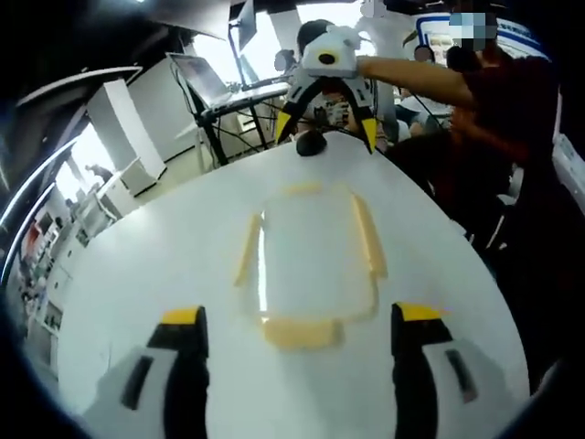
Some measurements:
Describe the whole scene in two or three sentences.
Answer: A white table fills the middle of the view, with a clear, shiny rectangular sheet held down by strips of yellowish tape. Black and white gripper fingers with yellow tips reach in from the bottom, and a person in dark clothing on the right holds another gripper with yellow-tipped jaws at the far side of the table. Behind them is a bright room with windows, a monitor and other desks.
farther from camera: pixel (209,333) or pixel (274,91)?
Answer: Pixel (274,91).
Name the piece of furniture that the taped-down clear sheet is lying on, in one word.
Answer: Table
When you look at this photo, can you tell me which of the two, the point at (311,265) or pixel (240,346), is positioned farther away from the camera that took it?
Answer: The point at (311,265).
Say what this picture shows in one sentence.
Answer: A wide-angle view from a gripper shows a white table with a clear sheet taped to it, while a person across the table holds another gripper with yellow-tipped jaws.
